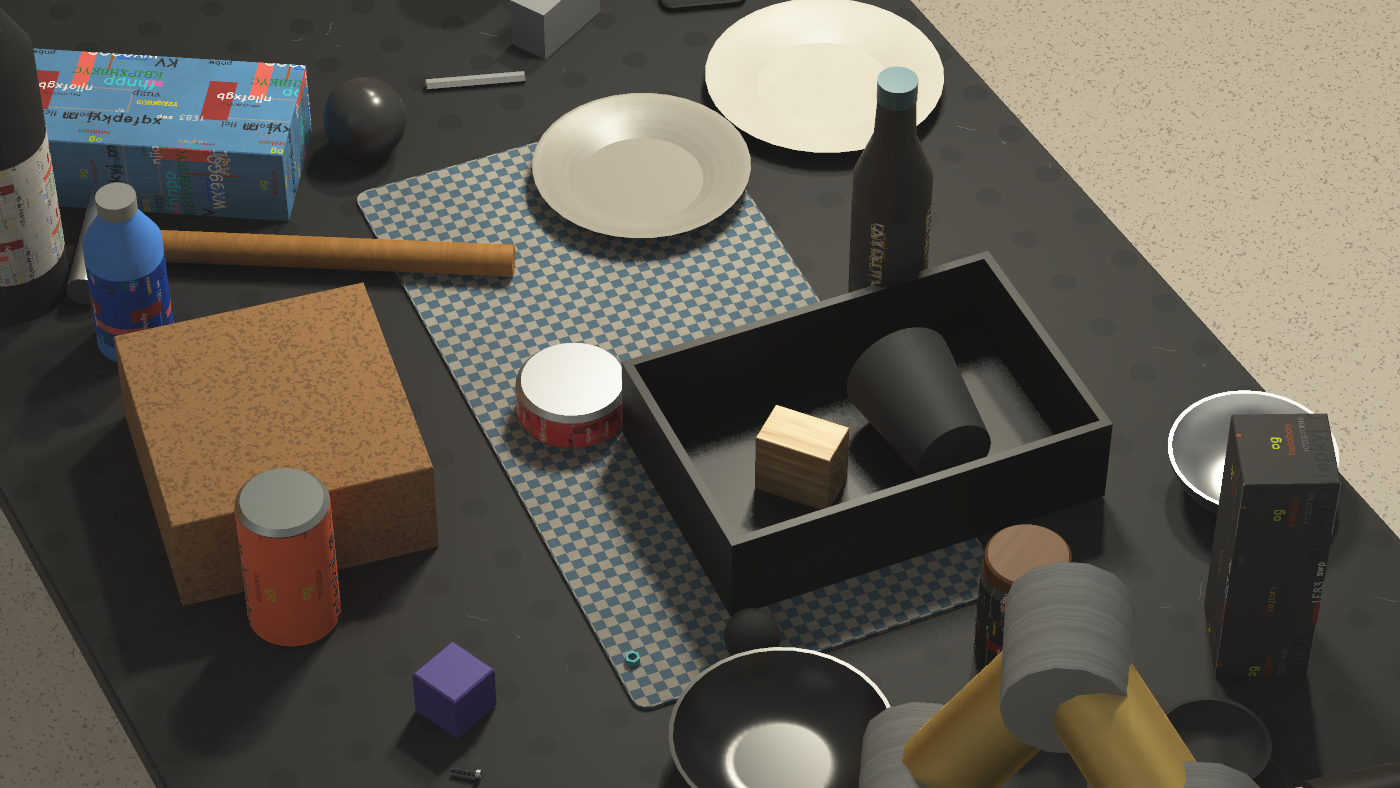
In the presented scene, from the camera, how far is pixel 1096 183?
4184 mm

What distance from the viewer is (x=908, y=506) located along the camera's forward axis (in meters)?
2.679

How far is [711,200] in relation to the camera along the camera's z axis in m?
2.976

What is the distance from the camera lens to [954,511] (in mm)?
2704

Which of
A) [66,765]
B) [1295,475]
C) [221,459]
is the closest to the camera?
[1295,475]

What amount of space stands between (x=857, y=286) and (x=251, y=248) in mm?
472

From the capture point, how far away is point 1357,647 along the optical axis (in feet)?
8.742

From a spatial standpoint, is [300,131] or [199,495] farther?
[300,131]

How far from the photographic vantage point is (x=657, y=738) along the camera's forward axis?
8.546ft

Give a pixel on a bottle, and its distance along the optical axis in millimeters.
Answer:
(891,189), 2786 millimeters

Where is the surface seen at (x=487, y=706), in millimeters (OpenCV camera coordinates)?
(-148, 217, 2615)

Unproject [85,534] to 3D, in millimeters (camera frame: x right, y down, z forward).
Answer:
(-447, 102, 2740)

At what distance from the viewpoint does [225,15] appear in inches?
124.39

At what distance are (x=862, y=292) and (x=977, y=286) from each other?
0.100m

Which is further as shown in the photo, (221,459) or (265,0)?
(265,0)

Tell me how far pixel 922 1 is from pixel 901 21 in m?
1.294

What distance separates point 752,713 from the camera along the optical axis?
2.613 m

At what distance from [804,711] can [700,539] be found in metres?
0.159
